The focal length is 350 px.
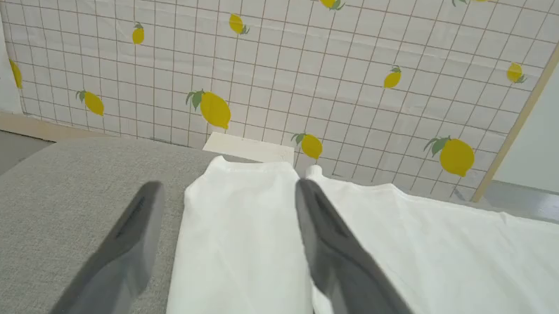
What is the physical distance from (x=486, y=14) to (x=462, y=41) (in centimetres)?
6.1

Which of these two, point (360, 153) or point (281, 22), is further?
point (360, 153)

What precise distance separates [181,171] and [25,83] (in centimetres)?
83.5

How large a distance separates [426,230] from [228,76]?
62.9 centimetres

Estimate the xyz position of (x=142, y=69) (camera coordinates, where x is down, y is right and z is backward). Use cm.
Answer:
(-22.5, -34.6, -83.7)

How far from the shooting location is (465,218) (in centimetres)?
35.4

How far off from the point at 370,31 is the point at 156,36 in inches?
18.89

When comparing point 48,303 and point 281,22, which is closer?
point 48,303

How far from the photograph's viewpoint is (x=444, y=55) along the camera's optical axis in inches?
31.35

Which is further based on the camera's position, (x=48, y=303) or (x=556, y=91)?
(x=556, y=91)

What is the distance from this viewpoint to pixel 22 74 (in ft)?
2.804

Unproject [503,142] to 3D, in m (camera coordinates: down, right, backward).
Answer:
(-0.033, 0.503, -0.880)

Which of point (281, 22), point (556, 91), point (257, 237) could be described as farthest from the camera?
point (556, 91)

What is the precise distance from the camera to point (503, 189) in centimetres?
115.2

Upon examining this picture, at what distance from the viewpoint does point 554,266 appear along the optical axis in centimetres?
31.0

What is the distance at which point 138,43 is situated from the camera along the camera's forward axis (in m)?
0.807

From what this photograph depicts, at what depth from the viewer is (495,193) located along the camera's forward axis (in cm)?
115.6

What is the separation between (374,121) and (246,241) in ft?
2.223

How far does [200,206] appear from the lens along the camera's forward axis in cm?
28.7

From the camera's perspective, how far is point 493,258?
30.2 cm

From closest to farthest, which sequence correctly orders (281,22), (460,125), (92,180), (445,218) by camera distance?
1. (92,180)
2. (445,218)
3. (281,22)
4. (460,125)

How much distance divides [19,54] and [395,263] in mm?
1024

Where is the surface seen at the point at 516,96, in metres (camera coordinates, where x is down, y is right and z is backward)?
(-0.129, 0.498, -0.828)
